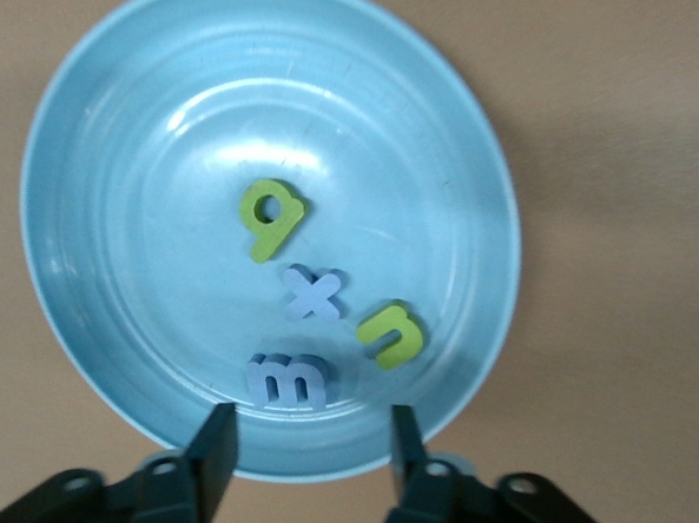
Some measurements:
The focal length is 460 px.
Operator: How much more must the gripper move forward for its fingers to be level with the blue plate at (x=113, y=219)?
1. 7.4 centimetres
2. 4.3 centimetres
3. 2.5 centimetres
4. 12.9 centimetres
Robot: 2
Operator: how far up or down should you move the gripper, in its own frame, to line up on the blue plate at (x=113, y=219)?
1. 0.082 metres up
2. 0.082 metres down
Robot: 1
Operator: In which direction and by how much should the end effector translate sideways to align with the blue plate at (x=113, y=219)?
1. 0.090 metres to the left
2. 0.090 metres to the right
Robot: 1
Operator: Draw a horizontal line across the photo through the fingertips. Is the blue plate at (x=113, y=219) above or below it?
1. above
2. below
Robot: 1
